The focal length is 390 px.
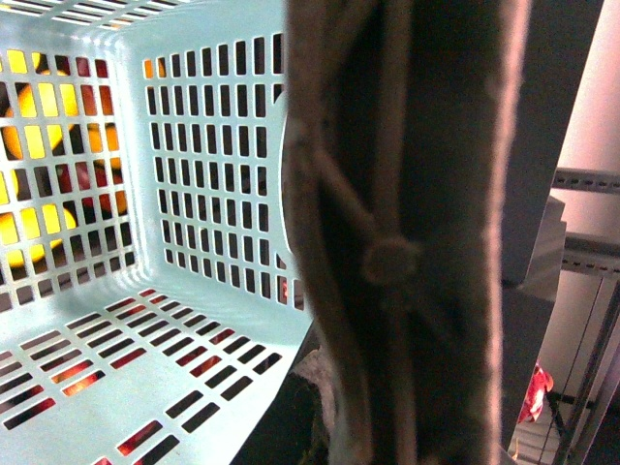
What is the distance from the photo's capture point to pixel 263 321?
12.24 inches

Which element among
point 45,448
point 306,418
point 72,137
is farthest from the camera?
point 72,137

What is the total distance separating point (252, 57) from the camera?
26.7 centimetres

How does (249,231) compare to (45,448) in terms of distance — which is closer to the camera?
(45,448)

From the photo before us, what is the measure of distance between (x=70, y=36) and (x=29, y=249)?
15.6 cm

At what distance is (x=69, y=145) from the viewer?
0.27 m

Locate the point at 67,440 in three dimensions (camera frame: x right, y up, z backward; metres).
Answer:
(-0.135, -0.113, -0.214)

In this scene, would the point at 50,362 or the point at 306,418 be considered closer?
the point at 306,418

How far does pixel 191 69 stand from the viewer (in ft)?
0.97

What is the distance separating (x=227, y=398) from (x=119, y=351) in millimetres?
94

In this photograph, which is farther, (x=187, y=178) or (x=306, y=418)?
(x=187, y=178)

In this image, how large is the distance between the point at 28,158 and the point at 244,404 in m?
0.22

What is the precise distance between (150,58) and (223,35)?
0.07 metres

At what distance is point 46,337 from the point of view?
288 mm

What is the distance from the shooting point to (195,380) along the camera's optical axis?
258 millimetres

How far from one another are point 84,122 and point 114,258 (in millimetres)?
117

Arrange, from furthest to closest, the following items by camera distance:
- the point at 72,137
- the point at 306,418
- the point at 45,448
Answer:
the point at 72,137, the point at 45,448, the point at 306,418

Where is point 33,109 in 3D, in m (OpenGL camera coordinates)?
(-0.192, 0.089, -0.266)

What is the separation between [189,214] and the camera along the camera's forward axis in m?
0.37

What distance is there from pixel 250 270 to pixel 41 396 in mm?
161

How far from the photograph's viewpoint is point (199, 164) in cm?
39.8

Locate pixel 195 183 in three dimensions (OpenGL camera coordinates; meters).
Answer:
(-0.095, 0.045, -0.321)

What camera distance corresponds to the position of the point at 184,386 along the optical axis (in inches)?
9.97
